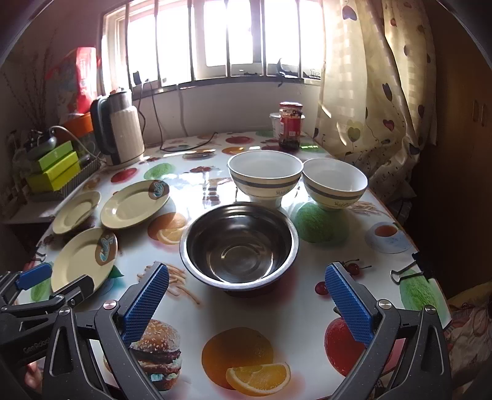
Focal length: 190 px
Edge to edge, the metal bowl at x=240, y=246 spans 0.126 m.
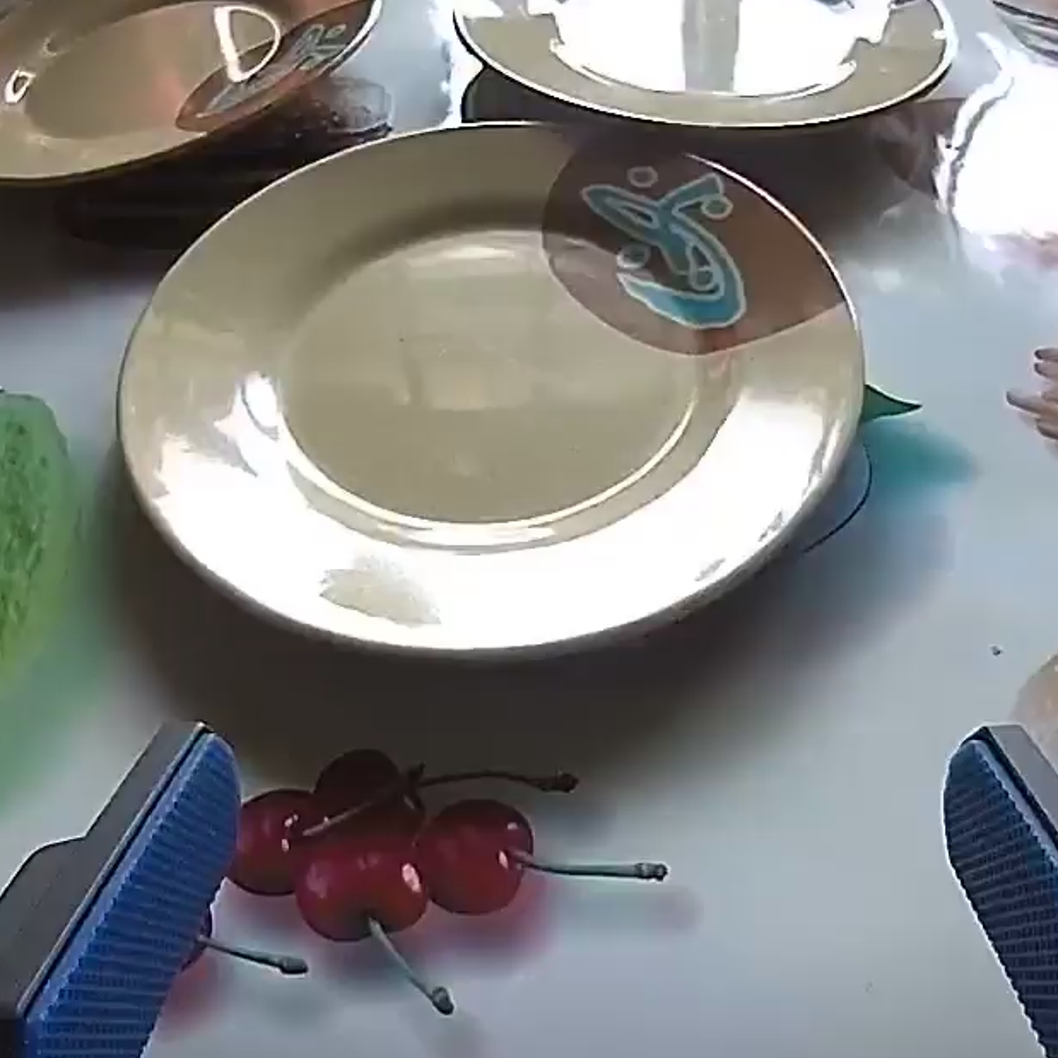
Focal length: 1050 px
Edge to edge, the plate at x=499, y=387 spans 0.145 m.
